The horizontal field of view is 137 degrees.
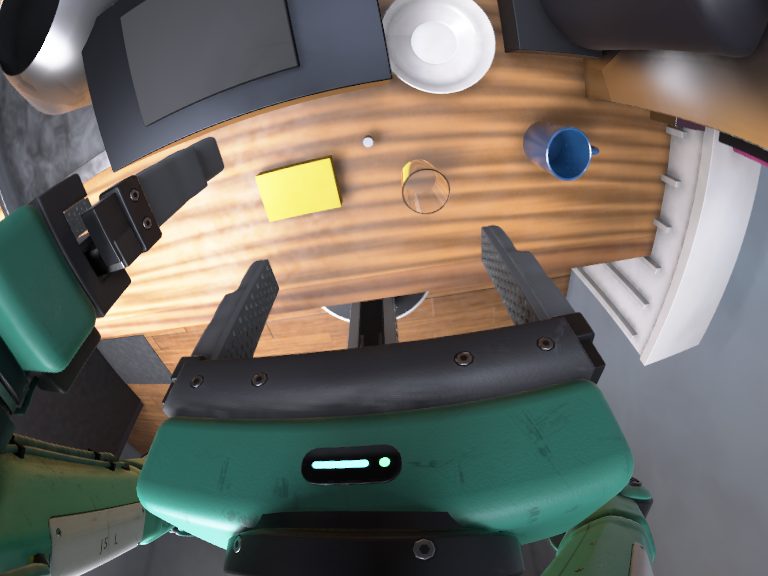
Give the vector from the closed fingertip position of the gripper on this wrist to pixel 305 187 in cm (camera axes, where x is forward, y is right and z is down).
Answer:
(33.2, -12.3, -14.8)

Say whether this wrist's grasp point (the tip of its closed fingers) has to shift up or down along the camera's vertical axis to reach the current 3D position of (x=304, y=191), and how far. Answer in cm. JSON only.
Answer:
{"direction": "up", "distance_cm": 14.2}

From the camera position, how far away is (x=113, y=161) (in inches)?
10.48

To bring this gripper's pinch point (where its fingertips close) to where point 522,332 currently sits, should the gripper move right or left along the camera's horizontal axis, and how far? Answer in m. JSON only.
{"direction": "right", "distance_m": 0.039}

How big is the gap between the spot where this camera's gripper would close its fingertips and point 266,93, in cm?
21.6

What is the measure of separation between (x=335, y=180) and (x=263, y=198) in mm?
127

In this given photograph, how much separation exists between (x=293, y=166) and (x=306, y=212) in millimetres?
82

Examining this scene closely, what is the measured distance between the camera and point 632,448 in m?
1.104

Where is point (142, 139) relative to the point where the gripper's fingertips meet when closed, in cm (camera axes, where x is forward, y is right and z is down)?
(9.5, -26.1, -14.8)

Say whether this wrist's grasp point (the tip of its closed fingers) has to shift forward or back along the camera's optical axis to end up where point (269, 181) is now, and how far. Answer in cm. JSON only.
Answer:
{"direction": "forward", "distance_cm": 32.2}

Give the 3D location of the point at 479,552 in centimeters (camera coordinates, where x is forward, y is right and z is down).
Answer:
(3.6, 1.5, 4.0)

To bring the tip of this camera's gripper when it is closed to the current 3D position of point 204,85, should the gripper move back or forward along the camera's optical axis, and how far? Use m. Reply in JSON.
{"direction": "forward", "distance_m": 0.066}

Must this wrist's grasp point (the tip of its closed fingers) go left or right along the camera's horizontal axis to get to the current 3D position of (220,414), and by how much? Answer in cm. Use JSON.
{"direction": "left", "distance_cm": 3.5}

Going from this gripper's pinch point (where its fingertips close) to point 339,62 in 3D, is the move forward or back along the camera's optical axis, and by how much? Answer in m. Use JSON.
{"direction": "forward", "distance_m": 0.075}

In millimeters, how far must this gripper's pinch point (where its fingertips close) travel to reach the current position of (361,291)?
488

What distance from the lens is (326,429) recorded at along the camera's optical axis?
61mm

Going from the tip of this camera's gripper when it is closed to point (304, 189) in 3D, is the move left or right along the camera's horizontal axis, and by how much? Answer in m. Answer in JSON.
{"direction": "left", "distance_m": 0.125}

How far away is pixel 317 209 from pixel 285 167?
8.9cm

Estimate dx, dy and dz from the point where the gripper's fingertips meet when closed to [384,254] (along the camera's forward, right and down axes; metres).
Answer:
(0.439, 0.006, -0.048)

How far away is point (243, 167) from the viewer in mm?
495
